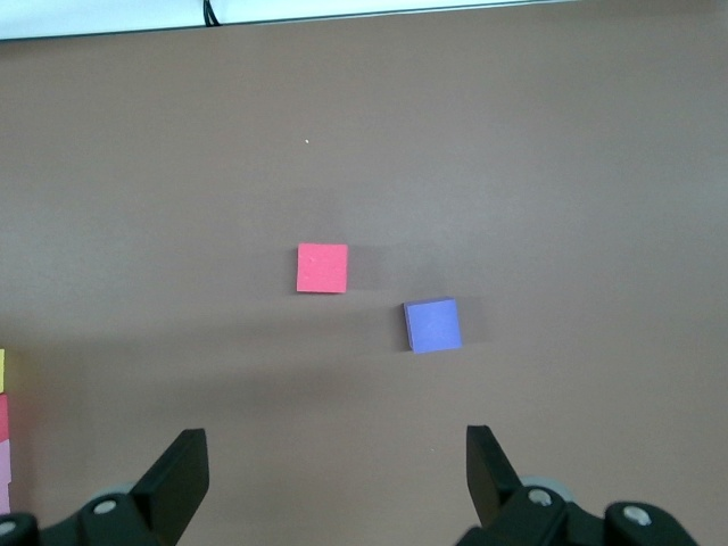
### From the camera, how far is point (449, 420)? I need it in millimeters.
600 millimeters

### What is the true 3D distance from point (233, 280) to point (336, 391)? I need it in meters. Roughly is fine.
0.20 meters

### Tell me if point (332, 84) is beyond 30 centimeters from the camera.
Yes

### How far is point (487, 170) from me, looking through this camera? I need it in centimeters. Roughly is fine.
59 centimeters

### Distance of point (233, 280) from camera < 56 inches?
Yes

